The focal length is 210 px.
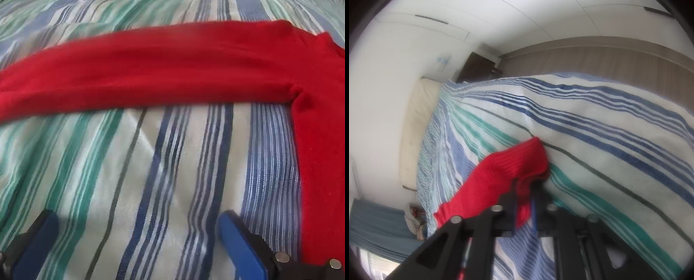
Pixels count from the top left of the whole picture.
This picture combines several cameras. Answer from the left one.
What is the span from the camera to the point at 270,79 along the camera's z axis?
16.8 cm

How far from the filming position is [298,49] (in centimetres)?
20.7

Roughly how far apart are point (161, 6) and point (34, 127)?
232mm

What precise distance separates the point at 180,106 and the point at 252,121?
0.052m

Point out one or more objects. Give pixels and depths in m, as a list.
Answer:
- striped bed (105, 167): 0.111 m

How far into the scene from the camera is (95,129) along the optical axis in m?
0.124

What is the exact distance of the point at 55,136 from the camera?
0.390 ft

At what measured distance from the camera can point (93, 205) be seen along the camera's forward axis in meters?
0.099

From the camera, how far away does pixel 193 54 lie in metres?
0.178

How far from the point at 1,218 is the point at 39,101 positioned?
85 mm

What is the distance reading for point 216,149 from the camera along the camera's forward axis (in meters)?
0.126

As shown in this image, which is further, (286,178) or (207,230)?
(286,178)

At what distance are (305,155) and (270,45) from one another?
13.9 cm

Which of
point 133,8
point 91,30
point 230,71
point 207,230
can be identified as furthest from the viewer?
point 133,8

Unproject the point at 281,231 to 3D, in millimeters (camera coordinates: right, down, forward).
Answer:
(64, 50, 102)

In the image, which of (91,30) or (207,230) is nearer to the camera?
(207,230)

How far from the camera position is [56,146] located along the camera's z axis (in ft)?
0.377

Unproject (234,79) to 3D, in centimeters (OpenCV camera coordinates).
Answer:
(5.1, -4.9, 16.3)
